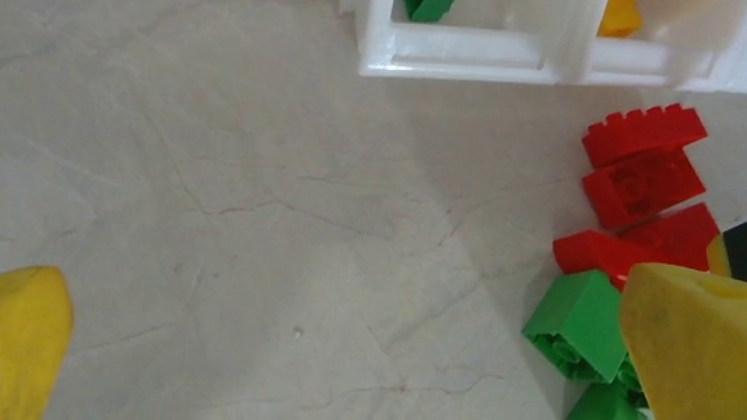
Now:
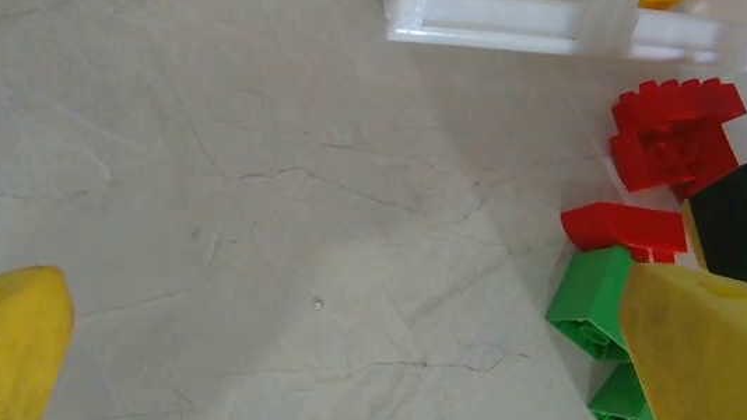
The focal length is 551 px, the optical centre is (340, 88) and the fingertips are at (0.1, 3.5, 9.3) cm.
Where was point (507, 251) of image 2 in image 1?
[480, 274]
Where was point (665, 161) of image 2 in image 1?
[634, 187]
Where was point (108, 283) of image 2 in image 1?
[93, 320]
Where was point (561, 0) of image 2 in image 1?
[525, 32]
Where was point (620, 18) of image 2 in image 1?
[581, 48]
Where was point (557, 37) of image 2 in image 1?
[523, 67]
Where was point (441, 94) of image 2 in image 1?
[414, 125]
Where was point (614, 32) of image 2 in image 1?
[577, 61]
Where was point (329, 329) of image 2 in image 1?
[309, 358]
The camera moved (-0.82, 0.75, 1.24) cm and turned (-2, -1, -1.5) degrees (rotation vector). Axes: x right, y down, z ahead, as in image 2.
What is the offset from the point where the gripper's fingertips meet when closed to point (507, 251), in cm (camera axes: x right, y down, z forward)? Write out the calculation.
In image 1: (480, 274)
Lens distortion: small
Corrected for the turn = (480, 274) rotated by (2, 1, 1.5) degrees = (484, 257)
Parallax in x = 484 - 507 = -23 px
Pixels from centre = 484 - 340 = 144 px
Depth = (focal length × move right - pixels from centre × move ahead) / parallax = (551 × (-0.82) - 144 × 1.24) / (-23) = (-451.82 - 178.56) / (-23) = -630.38 / (-23) = 27.4 cm
Right of the camera = (x - centre x) × depth / focal length = (507 - 340) × 27.4 / 551 = 8.3 cm
Down from the camera = (y - centre y) × depth / focal length = (251 - 88) × 27.4 / 551 = 8.1 cm
Offset = (right, down, depth) - fingertips = (8.3, 8.1, 27.4) - (0.1, 3.5, 9.3) = (8.2, 4.6, 18.1) cm
Would the fingertips close on that exact spot? no
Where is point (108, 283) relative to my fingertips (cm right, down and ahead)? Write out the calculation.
In image 1: (93, 320)
Lens distortion: small
Corrected for the turn = (93, 320) rotated by (2, 1, 1.5) degrees = (102, 290)
Parallax in y = 290 - 283 = 7 px, too small to triangulate
Estimated depth ≈ 21.9 cm
Right of the camera = (x - centre x) × depth / focal length = (108 - 340) × 21.9 / 551 = -9.2 cm
Down from the camera = (y - centre y) × depth / focal length = (283 - 88) × 21.9 / 551 = 7.8 cm
Offset = (right, down, depth) - fingertips = (-9.2, 7.8, 21.9) - (0.1, 3.5, 9.3) = (-9.3, 4.3, 12.6) cm
Would the fingertips close on that exact spot? no
